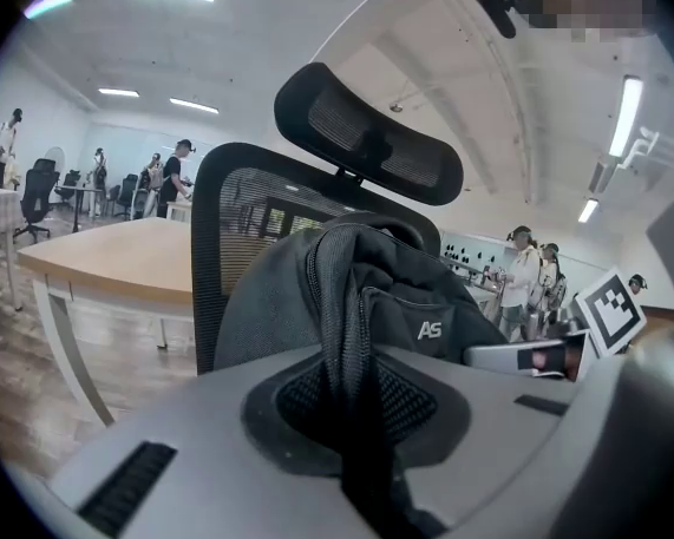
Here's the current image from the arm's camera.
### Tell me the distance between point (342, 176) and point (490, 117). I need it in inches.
150.0 in

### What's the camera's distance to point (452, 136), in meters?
It's 2.730 m away.

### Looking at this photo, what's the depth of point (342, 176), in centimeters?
Somewhere near 33.6 cm.

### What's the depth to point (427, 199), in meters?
Roughly 0.310 m from the viewpoint.

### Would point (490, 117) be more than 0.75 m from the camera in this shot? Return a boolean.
true

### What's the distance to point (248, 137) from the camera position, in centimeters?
Approximately 404.5 cm.

